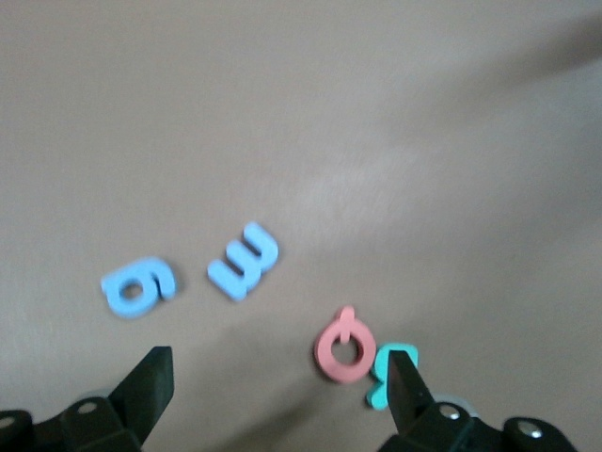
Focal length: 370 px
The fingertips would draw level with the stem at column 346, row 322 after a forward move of 0.035 meters.
